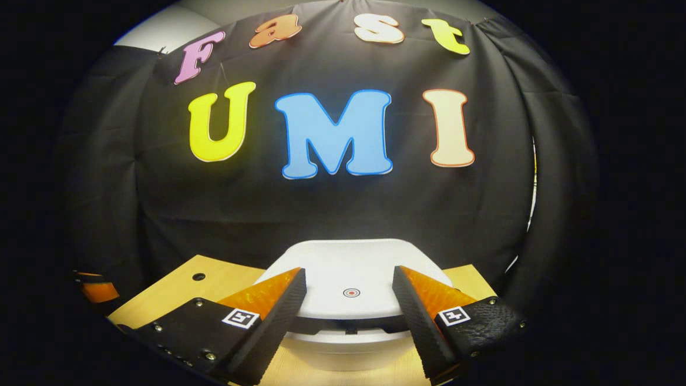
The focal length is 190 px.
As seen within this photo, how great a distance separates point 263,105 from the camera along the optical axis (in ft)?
1.697

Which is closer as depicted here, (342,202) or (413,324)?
(413,324)

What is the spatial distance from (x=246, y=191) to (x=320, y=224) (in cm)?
27.8

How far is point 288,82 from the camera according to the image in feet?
1.642

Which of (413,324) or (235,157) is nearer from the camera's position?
(413,324)

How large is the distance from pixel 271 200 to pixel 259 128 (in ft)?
0.878

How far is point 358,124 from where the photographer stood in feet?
1.720

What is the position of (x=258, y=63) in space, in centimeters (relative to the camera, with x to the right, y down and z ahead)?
(-31.8, -54.0, 47.9)

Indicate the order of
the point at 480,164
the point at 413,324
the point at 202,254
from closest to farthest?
the point at 413,324 < the point at 480,164 < the point at 202,254

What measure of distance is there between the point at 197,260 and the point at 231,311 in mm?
724

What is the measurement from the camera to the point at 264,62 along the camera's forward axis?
18.88 inches

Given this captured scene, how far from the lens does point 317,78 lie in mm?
497

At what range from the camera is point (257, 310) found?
7.7 cm

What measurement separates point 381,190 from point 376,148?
14.1cm

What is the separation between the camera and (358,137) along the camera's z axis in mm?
532

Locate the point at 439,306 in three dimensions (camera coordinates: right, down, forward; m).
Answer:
(0.055, 0.075, 0.078)

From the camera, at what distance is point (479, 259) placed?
1.869 feet

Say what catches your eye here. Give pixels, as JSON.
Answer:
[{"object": "white lid", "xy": [355, 254]}]
